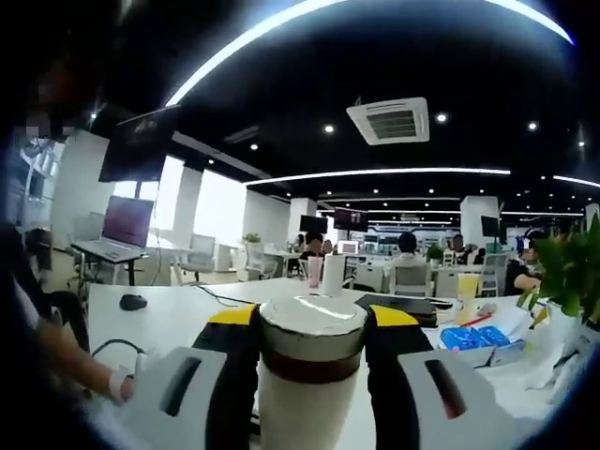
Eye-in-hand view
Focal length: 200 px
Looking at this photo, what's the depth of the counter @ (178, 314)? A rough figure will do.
17 inches
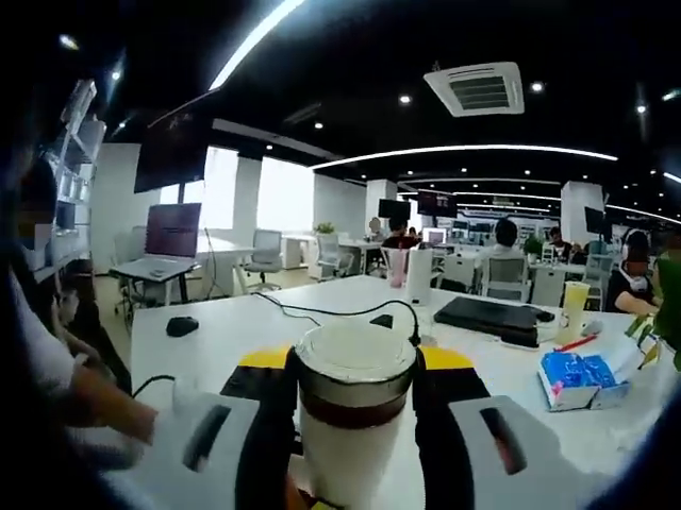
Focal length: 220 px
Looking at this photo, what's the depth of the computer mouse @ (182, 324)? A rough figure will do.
17 inches
